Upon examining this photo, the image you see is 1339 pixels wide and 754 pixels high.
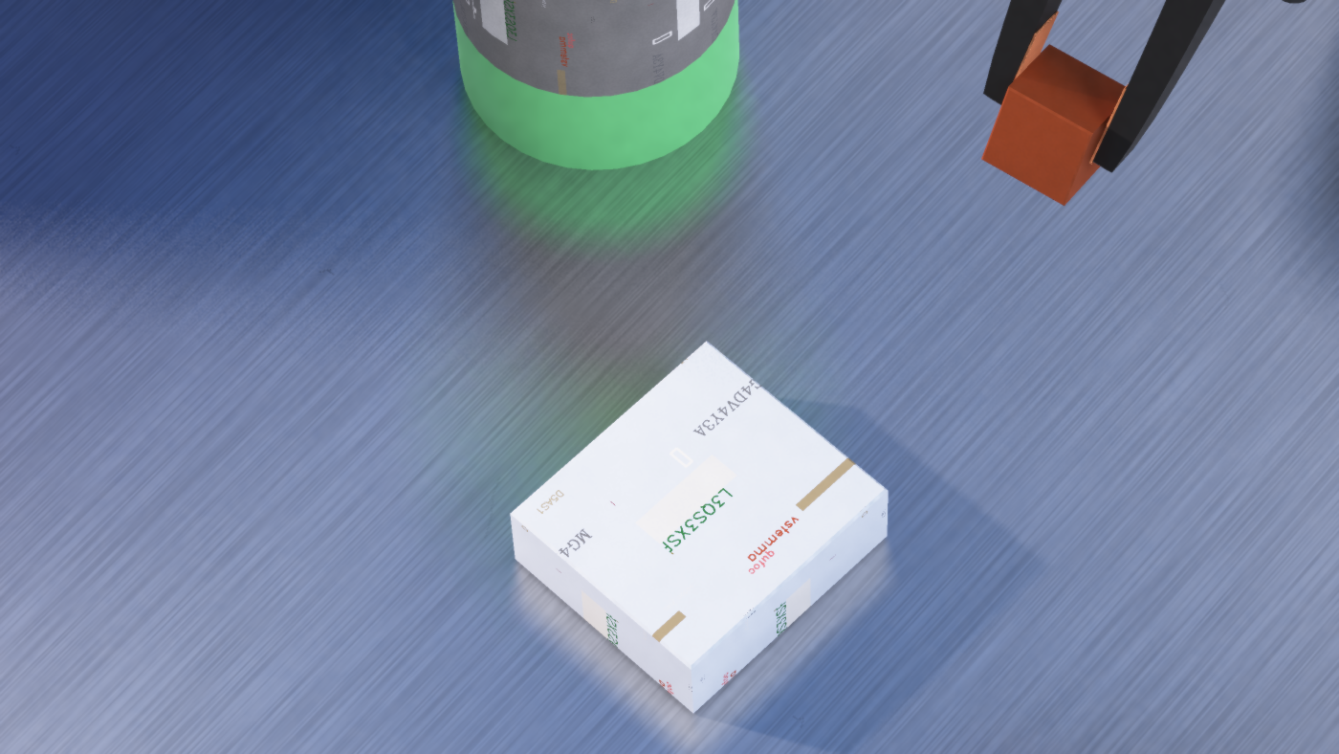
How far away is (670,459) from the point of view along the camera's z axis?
1417 mm

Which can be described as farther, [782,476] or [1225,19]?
[1225,19]

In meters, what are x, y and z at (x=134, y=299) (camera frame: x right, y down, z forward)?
(-0.164, -0.024, 1.484)

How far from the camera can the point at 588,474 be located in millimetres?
1415

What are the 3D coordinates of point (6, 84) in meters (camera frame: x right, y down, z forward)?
(-0.209, -0.092, 1.527)

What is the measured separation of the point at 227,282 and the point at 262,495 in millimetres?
76

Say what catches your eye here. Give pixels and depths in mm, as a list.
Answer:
- cube [1052,124]: 1228 mm

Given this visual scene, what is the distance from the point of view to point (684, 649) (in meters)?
1.384

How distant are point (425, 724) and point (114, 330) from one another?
16.8 cm

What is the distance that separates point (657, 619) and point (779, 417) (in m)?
0.076

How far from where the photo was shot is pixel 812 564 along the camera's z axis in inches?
55.18

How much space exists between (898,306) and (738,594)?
5.03 inches

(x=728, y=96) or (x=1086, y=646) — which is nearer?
(x=1086, y=646)

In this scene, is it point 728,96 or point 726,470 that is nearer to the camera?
point 726,470

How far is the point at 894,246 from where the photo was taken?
1.487 metres

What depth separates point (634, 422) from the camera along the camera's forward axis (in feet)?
4.671

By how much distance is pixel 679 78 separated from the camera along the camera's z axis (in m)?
1.477

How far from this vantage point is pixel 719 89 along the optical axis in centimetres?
150.5
